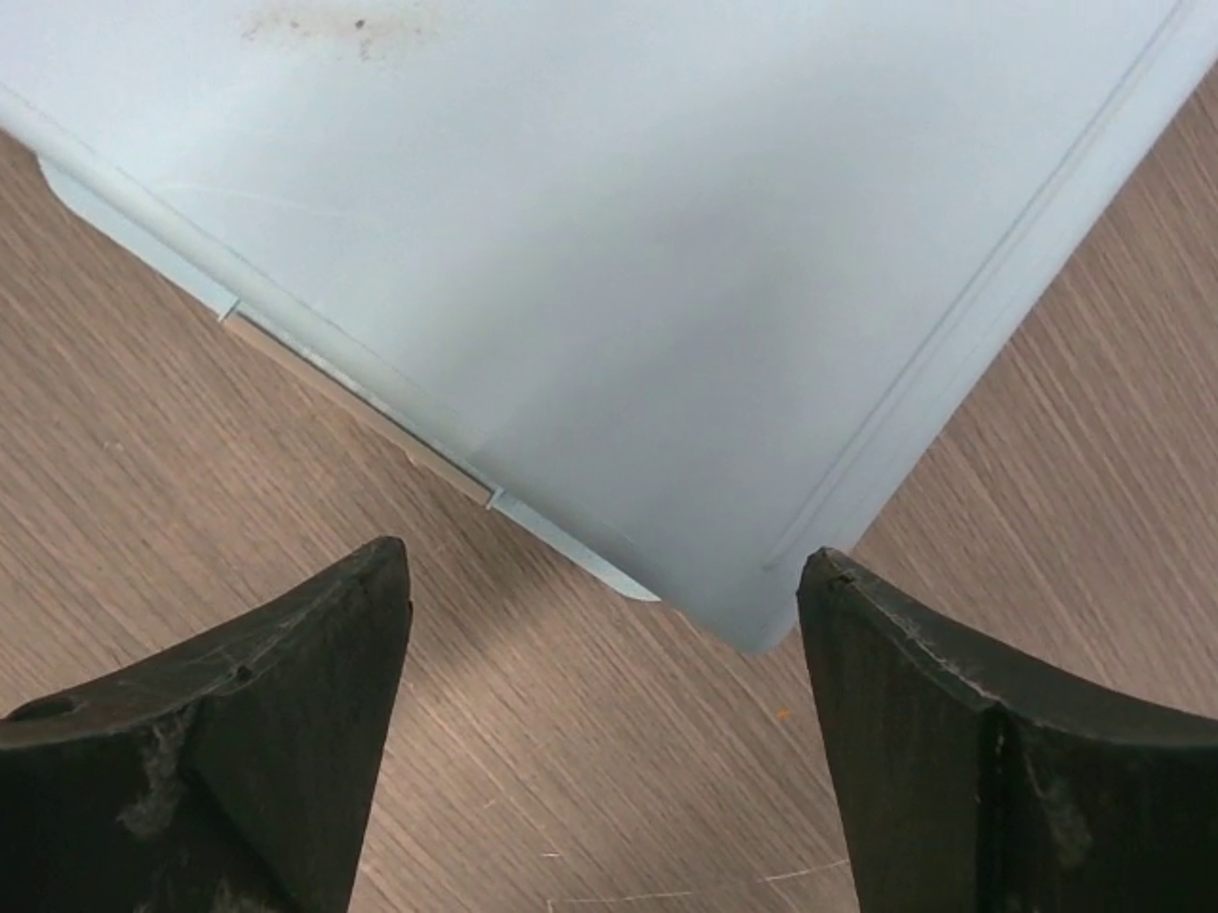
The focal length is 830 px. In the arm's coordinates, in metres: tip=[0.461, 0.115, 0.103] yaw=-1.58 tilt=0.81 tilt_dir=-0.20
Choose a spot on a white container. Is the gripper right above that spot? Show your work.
White container: pixel (659, 236)
Where the gripper would land: (595, 559)
Gap right in the image ≈ 0.010 m
Gap up in the image ≈ 0.060 m
Image right, in the arm's axes = (cos(yaw), sin(yaw)) = (cos(-1.58), sin(-1.58)) = (-0.009, -1.000)
Image up, in the arm's axes = (-sin(yaw), cos(yaw)) = (1.000, -0.009)
Move = gap right × image right + gap up × image up = 0.010 × (-0.009, -1.000) + 0.060 × (1.000, -0.009) = (0.060, -0.011) m
Target = tip + move = (0.461, 0.115) + (0.060, -0.011) = (0.521, 0.104) m
Length of the move = √(0.060² + (-0.011)²) = 0.061 m
Lined up (within 0.02 m)? 0.061 ≥ 0.02, so no
